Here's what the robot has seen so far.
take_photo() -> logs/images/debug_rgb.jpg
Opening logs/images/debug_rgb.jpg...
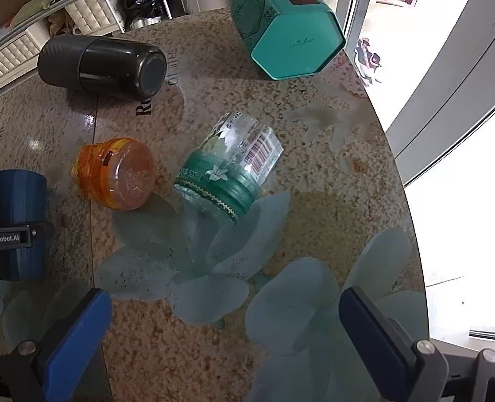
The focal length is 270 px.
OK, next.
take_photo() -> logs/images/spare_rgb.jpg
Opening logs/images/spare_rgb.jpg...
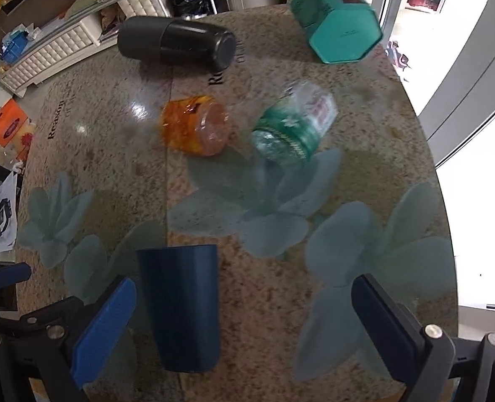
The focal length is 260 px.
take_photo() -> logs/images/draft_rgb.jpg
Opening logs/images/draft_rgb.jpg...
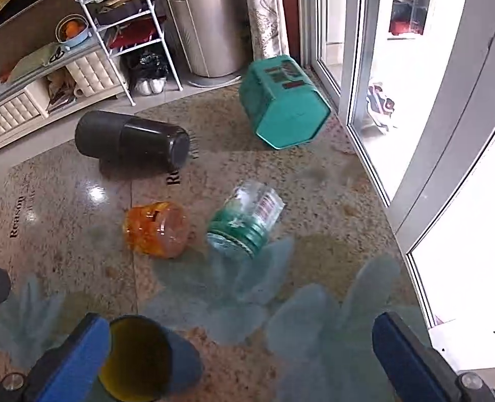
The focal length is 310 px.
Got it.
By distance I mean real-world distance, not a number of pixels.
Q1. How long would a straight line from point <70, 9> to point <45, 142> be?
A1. approximately 897 mm

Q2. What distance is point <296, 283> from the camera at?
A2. approximately 343 mm

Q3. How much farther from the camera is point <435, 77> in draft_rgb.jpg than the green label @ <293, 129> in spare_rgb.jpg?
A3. 1302 mm

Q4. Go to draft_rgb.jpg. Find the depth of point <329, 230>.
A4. approximately 371 mm

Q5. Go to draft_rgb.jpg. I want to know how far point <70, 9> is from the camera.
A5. approximately 1421 mm

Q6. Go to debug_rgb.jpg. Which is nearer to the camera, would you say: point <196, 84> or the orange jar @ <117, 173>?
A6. the orange jar @ <117, 173>

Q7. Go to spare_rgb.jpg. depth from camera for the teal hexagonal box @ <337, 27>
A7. approximately 242 mm

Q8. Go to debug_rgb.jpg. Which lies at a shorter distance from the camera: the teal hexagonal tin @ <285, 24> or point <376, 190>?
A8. the teal hexagonal tin @ <285, 24>

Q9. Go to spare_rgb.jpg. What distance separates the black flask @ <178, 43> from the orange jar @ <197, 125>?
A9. approximately 145 mm

